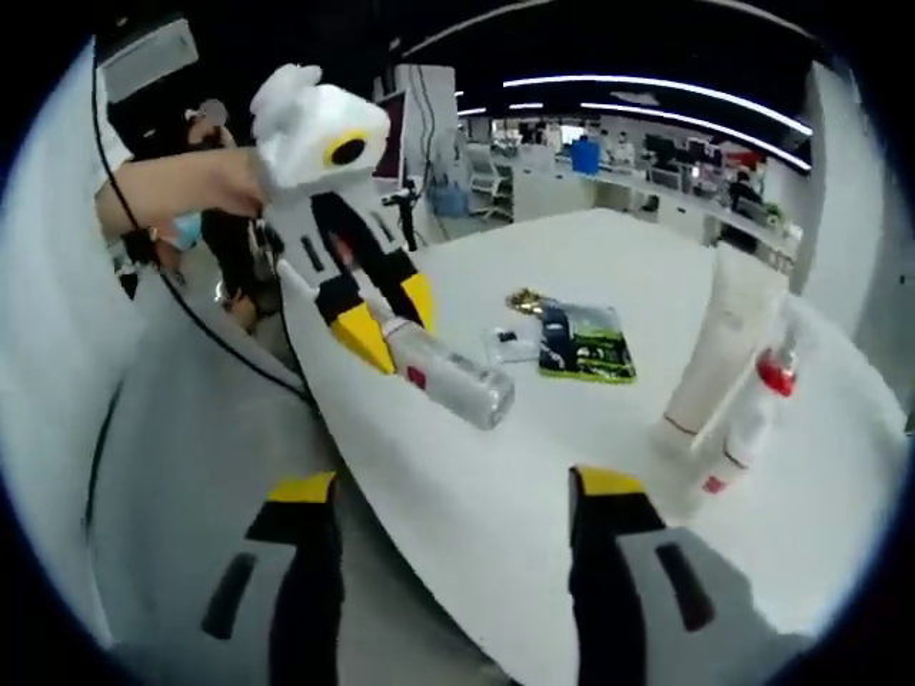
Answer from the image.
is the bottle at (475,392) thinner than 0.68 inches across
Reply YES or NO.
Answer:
NO
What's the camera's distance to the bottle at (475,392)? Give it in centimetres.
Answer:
15.5
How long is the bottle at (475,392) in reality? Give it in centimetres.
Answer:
8.5
